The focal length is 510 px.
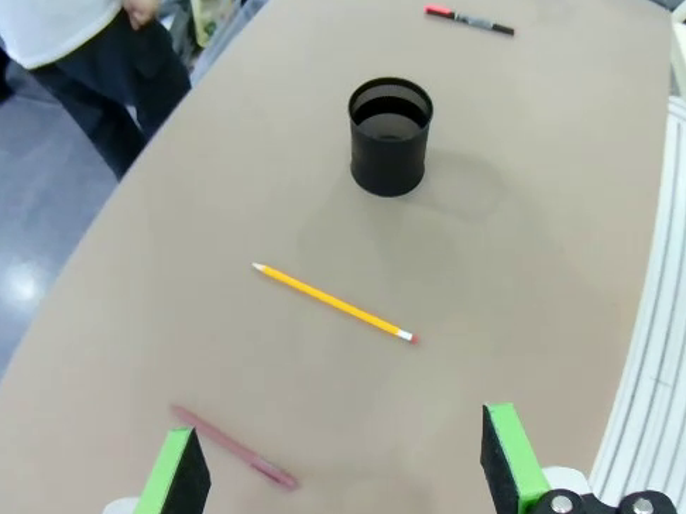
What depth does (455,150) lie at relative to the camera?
579 millimetres

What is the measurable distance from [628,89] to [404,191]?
1.241ft

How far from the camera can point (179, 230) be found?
551 millimetres

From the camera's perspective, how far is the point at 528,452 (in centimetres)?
11.1

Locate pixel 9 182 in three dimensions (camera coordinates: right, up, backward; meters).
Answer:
(-1.376, 0.326, -1.795)

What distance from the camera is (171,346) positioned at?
19.47 inches

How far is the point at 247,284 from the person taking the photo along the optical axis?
0.520 meters

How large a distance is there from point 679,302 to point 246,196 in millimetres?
605

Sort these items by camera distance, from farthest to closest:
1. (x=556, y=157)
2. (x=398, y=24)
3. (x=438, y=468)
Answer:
(x=398, y=24), (x=556, y=157), (x=438, y=468)

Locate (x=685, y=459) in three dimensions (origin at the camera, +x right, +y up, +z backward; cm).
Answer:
(45.3, -25.8, -52.9)

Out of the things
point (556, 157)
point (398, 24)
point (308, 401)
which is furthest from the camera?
point (398, 24)

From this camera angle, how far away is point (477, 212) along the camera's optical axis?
1.781ft

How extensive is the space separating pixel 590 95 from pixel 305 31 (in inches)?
15.80

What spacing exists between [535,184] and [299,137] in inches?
11.01

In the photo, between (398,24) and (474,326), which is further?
(398,24)

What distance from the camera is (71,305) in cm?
51.9

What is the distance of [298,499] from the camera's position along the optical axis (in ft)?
1.401

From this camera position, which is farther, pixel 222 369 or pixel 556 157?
pixel 556 157

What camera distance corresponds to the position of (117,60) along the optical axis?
97.5cm

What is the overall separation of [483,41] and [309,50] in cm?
24.1

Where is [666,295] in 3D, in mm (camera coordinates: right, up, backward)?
(461, -49, -627)

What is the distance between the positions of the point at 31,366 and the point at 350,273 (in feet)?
1.220

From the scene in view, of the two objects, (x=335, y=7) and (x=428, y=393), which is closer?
(x=428, y=393)
